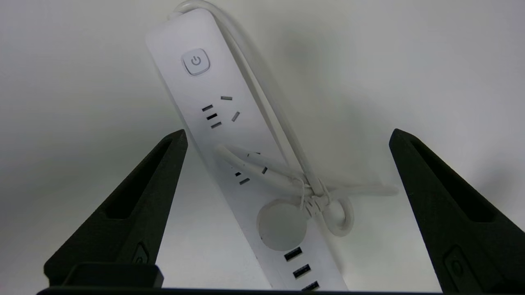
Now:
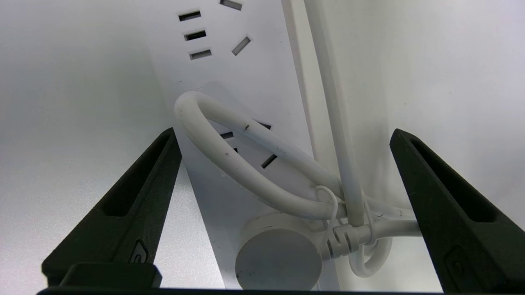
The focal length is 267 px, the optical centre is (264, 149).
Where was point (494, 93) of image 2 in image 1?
[384, 108]
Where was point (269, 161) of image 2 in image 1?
[264, 170]
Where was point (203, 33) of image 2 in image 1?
[215, 114]
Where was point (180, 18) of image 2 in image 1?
[203, 110]
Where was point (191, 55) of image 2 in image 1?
[211, 126]
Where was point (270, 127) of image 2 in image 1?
[259, 153]
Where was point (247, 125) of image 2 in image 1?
[248, 153]
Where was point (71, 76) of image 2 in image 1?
[141, 153]
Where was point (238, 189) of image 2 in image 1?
[250, 190]
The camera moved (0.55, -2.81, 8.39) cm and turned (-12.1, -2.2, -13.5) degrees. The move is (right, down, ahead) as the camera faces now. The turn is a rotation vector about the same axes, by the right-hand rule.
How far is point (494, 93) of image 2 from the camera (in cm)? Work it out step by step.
In image 1: (384, 108)
Lens distortion: small
Corrected for the turn = (384, 108) rotated by (12.1, 2.2, 13.5) degrees = (416, 80)
Parallax in x = 416 - 494 = -78 px
Pixels from centre = 416 - 264 = 152 px
Depth = (focal length * move right - pixels from centre * move ahead) / parallax = (267 * 0.55 - 152 * 8.39) / (-78) = (146.85 - 1275.28) / (-78) = -1128.43 / (-78) = 14.5 cm
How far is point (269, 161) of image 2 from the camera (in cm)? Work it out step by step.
In image 1: (264, 170)
Lens distortion: small
Corrected for the turn = (264, 170) rotated by (12.1, 2.2, 13.5) degrees = (276, 115)
Parallax in y = 115 - 161 = -46 px
Pixels from centre = 115 - 149 = -34 px
Depth = (focal length * move down - pixels from centre * move ahead) / parallax = (267 * (-2.81) - (-34) * 8.39) / (-46) = (-750.27 - (-285.26)) / (-46) = -465.01 / (-46) = 10.1 cm
